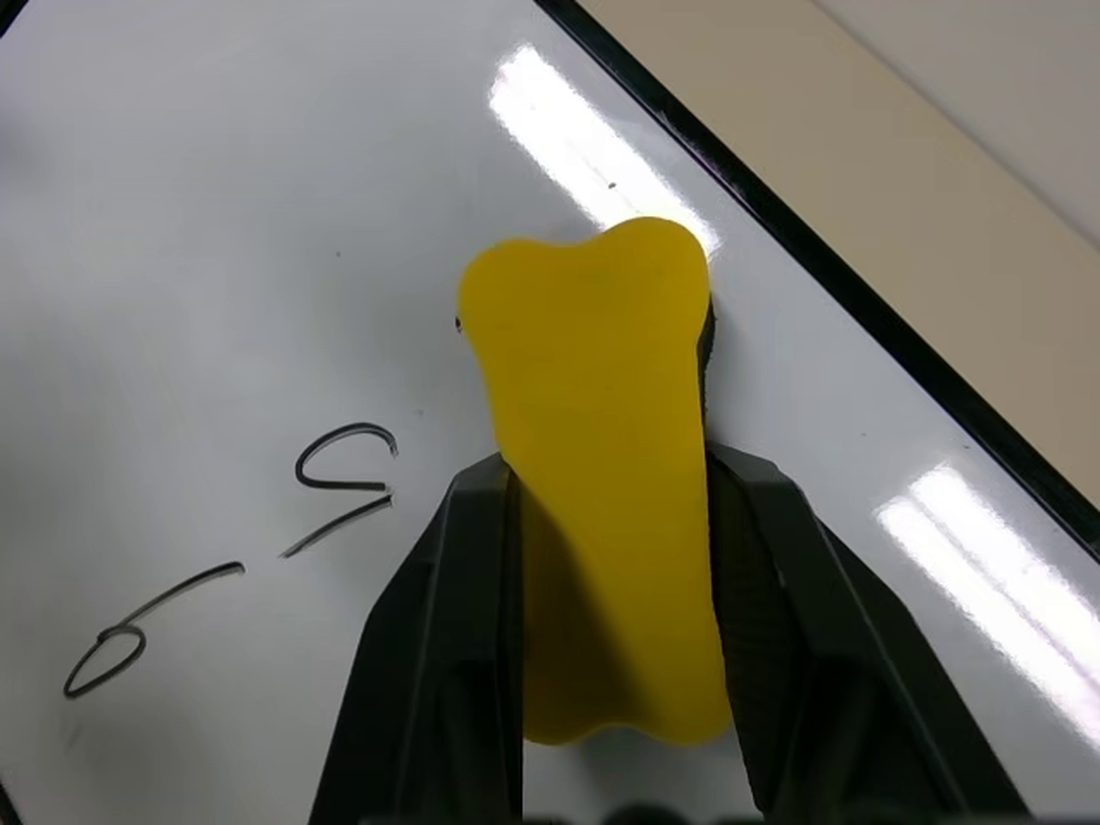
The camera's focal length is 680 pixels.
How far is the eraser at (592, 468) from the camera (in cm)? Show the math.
Actual size ≈ 6.4 cm
Opposite edges: (580, 242), (606, 728)
Apparent size = √((606 - 580)² + (728 - 242)²) = 487 px
Distance from the camera = focal length · actual size / apparent size = 680 · 6.4 / 487 = 8.9 cm
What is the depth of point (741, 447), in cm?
10.3
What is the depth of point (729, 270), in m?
0.105
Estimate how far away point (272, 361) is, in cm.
13.1
